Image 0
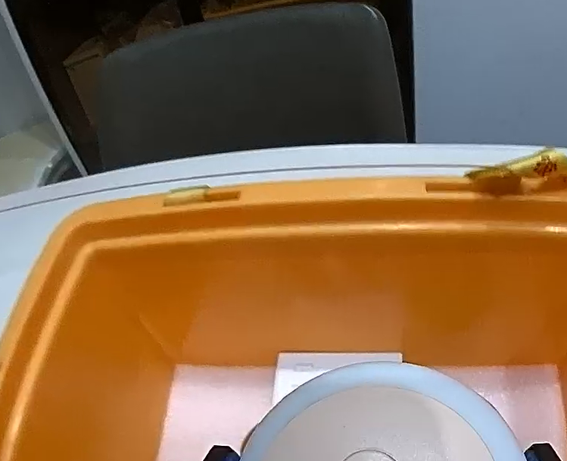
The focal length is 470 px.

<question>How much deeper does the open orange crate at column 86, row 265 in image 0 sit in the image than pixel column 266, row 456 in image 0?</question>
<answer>~5.3 in</answer>
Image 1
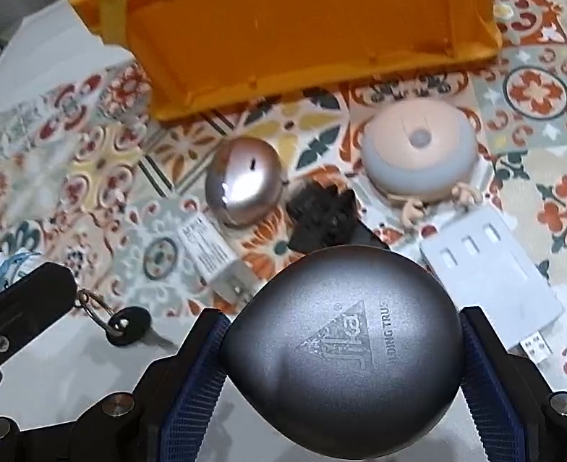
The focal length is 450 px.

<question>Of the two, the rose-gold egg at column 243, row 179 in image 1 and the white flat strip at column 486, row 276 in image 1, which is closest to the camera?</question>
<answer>the white flat strip</answer>
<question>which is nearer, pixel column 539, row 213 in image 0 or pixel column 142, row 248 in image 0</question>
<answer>pixel column 539, row 213 in image 0</answer>
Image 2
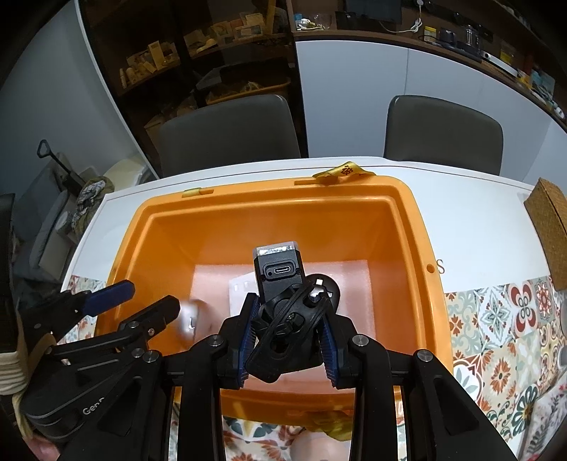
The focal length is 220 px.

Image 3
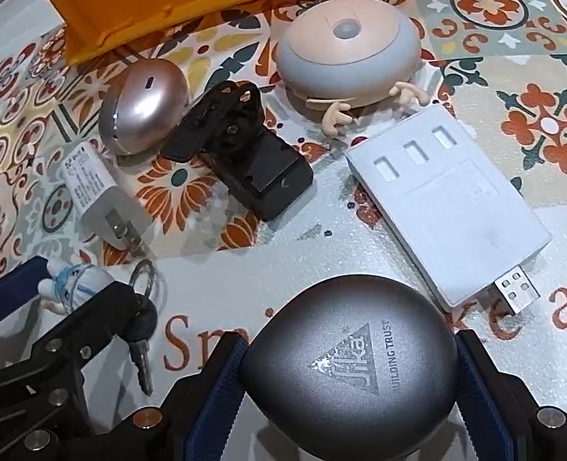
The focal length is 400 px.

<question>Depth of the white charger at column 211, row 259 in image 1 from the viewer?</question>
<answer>~9.8 in</answer>
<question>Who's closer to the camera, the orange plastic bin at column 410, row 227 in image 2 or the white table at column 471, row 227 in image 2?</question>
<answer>the orange plastic bin</answer>
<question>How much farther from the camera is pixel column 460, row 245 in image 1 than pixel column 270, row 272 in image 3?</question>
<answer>2.4 in</answer>
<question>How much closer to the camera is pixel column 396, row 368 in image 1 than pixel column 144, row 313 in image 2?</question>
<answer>0.9 in</answer>
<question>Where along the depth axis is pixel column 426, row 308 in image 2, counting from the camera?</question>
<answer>~4.9 in</answer>
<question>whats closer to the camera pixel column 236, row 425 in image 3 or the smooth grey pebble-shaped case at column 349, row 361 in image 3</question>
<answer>the smooth grey pebble-shaped case at column 349, row 361 in image 3</answer>
